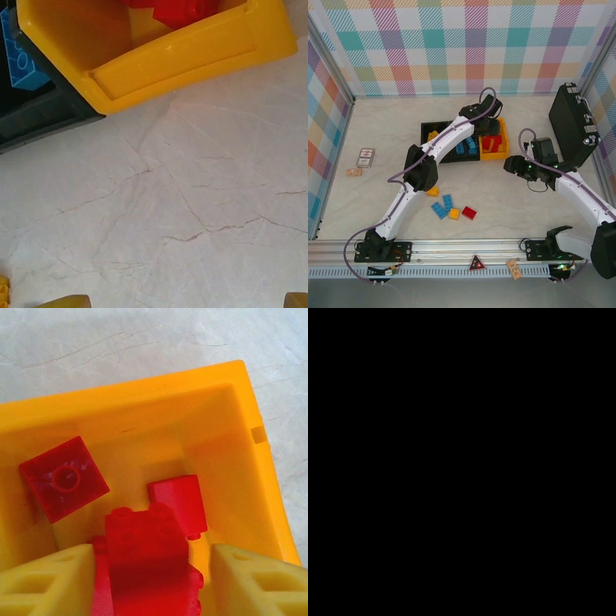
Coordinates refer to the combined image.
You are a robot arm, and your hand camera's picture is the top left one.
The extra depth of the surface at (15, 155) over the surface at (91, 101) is 12.7 cm.
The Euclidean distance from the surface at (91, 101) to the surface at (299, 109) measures 11.4 cm.
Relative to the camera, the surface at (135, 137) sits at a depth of 24.7 cm.
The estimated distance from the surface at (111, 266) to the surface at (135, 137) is 9.5 cm.
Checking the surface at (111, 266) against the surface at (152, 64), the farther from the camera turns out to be the surface at (111, 266).
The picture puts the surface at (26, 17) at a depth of 18.4 cm.
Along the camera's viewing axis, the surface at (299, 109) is 17.9 cm out.
